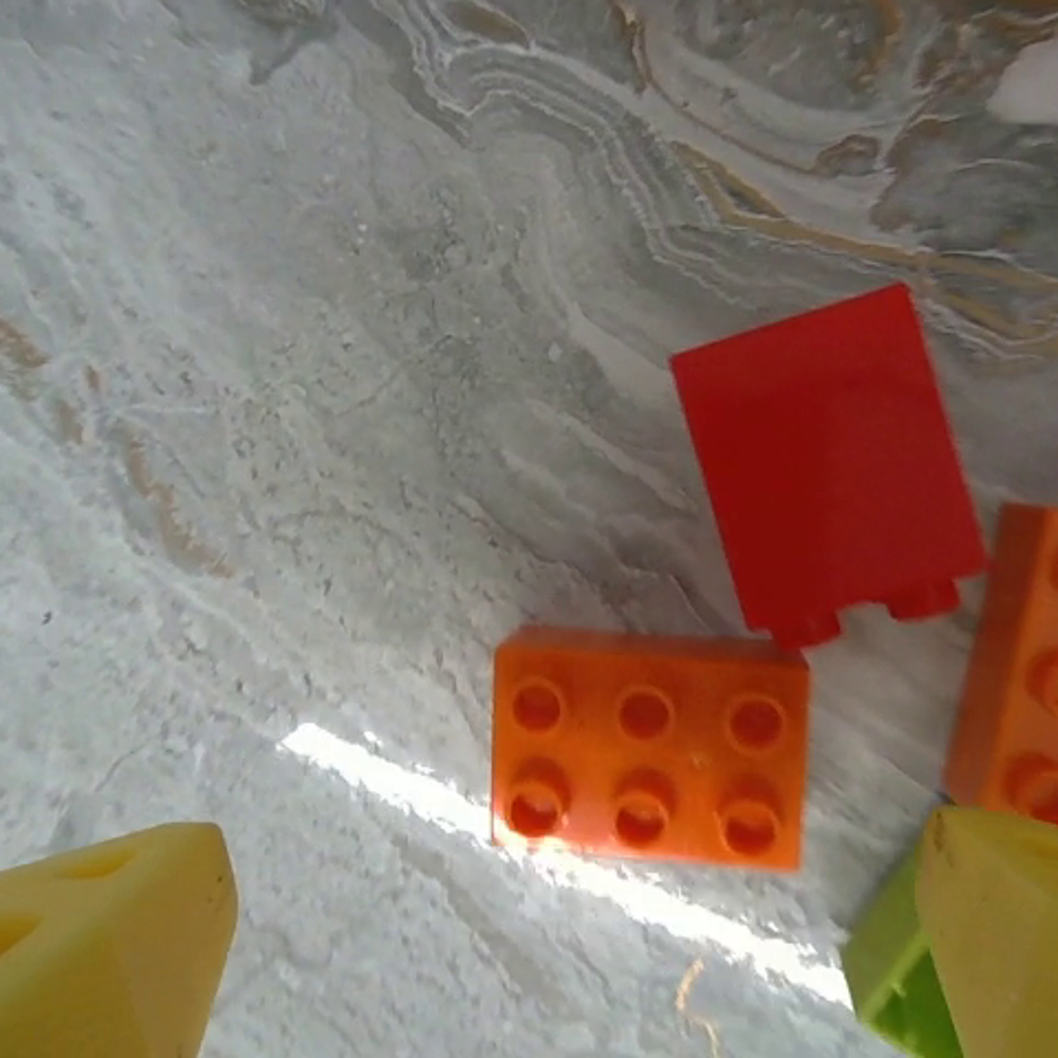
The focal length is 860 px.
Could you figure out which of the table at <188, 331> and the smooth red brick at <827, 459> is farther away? The table
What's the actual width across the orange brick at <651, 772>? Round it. 5 cm
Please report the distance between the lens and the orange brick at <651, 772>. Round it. 13 cm
